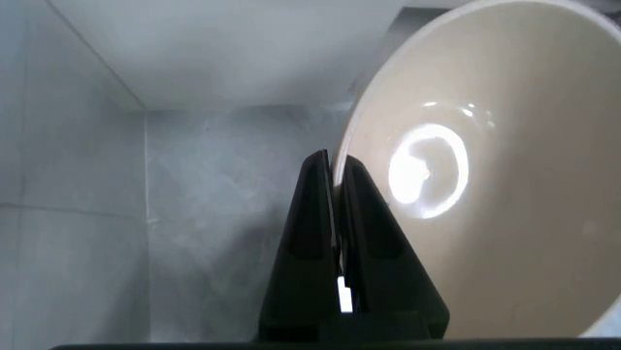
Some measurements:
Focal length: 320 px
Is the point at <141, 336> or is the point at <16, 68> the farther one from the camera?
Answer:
the point at <141, 336>
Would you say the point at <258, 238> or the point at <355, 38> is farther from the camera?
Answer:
the point at <258, 238>
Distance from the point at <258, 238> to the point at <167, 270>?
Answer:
20.5 cm
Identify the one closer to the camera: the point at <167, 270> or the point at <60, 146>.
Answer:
the point at <60, 146>
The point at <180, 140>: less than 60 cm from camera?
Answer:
no
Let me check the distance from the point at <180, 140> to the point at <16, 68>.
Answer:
40.6 cm
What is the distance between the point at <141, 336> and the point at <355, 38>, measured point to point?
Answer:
66.8 cm
